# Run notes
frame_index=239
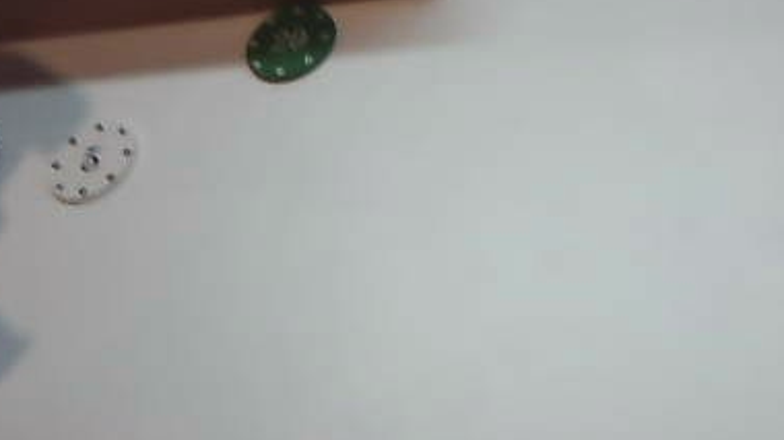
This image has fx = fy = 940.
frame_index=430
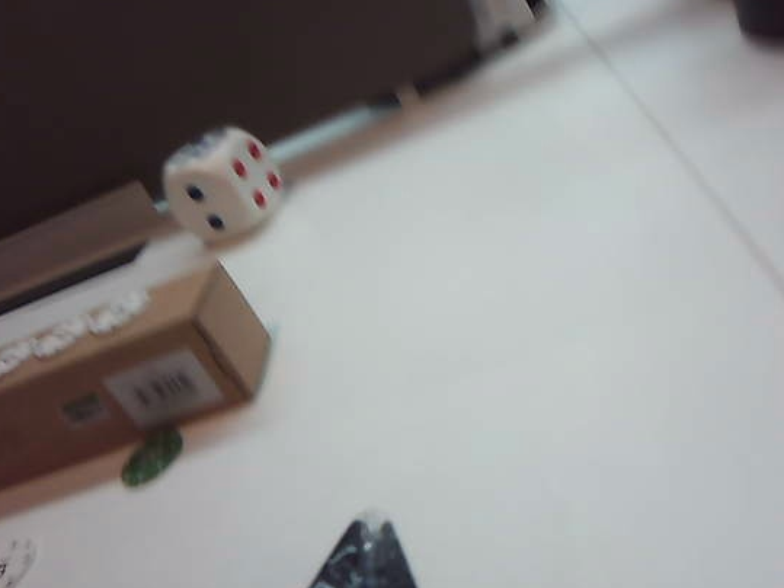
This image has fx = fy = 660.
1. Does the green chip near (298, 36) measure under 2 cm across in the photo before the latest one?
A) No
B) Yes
A
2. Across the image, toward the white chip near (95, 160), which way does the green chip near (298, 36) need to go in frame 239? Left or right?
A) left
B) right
A
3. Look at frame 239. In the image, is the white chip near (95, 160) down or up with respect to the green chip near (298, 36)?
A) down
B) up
A
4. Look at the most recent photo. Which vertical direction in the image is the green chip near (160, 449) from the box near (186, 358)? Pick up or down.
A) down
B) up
A
